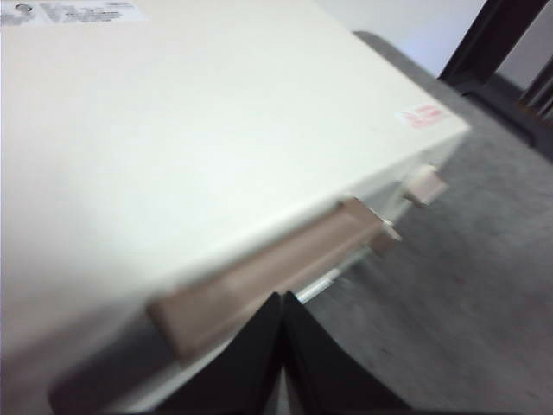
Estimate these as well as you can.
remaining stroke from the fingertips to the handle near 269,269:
5.6 cm
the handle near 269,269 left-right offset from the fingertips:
0.8 cm to the left
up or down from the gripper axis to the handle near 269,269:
down
